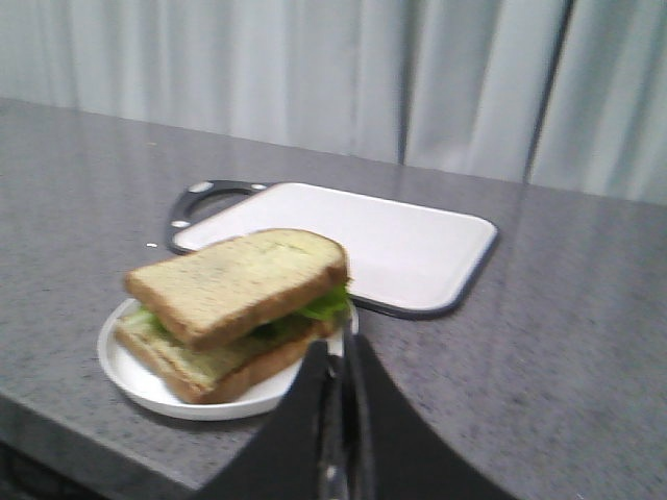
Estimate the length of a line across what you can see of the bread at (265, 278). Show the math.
Actual size ≈ 13.8 cm
Edge pixels: (156, 314), (345, 253)
Size in pixels = √((345 − 156)² + (314 − 253)²) = 199 px
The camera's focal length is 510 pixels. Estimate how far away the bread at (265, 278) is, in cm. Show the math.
Depth = focal length × actual size ÷ size in pixels = 510 × 13.8 ÷ 199 = 35.4 cm
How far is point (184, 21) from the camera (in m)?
0.937
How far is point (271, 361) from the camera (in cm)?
34.4
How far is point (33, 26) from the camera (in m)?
1.123
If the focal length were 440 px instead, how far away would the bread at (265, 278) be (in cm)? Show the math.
Depth = focal length × actual size ÷ size in pixels = 440 × 13.8 ÷ 199 = 30.5 cm
